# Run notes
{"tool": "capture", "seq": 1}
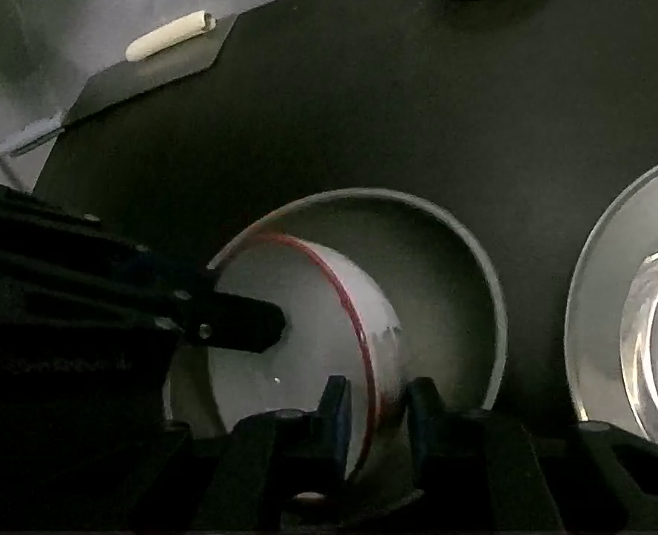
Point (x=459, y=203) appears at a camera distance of 250 millimeters.
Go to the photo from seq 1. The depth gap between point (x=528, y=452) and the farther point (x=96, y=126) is 345 millimeters.
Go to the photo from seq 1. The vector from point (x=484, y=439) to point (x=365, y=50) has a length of 298 millimeters.
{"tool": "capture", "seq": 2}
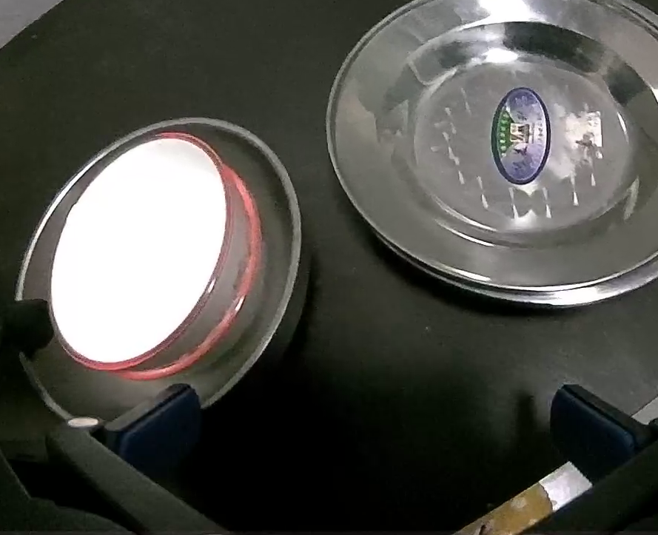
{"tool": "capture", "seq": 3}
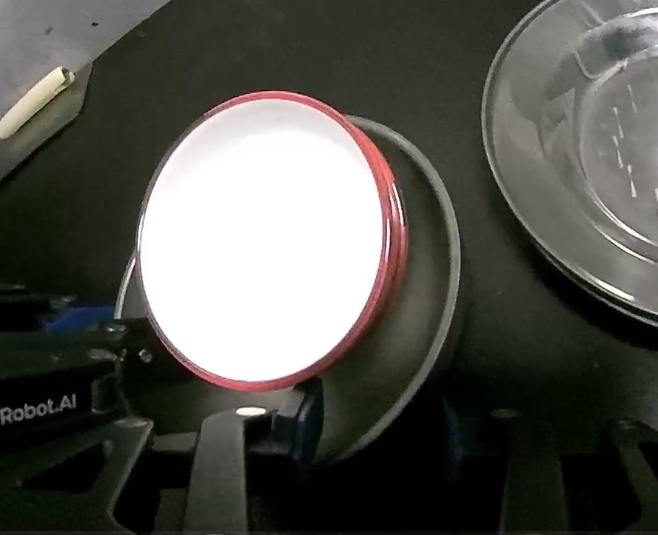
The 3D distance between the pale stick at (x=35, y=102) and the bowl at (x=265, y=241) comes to 373 millimeters.
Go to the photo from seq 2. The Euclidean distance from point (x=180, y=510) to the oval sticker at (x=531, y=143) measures 198 millimeters.
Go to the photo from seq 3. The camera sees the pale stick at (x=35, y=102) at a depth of 408 millimeters.
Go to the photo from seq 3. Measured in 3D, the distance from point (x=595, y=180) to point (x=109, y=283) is 237 millimeters.
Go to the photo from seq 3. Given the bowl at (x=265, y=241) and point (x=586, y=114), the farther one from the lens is point (x=586, y=114).
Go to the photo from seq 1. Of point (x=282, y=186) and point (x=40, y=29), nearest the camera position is point (x=282, y=186).
